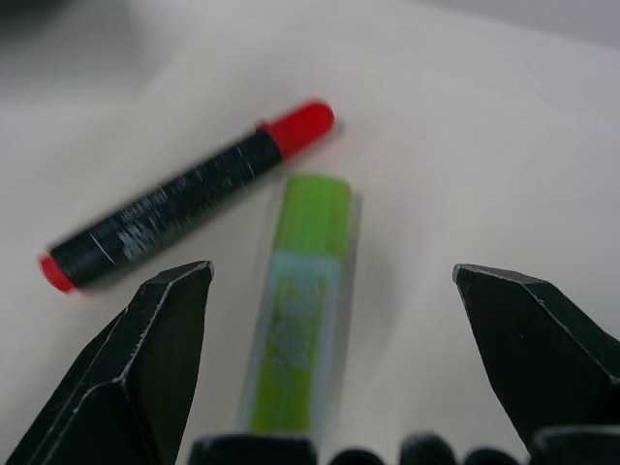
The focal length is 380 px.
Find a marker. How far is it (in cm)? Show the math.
Location: (184, 198)
Edge pixels: (50, 282), (333, 115)
Apparent span = √((333 − 50)² + (282 − 115)²) = 329 px
Real span ≈ 12.9 cm
Depth = focal length × real span / apparent span = 380 × 12.9 / 329 = 14.9 cm
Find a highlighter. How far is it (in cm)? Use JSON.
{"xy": [295, 310], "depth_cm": 13.0}
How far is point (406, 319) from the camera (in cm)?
13.5
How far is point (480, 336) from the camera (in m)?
0.088
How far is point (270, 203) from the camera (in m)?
0.156
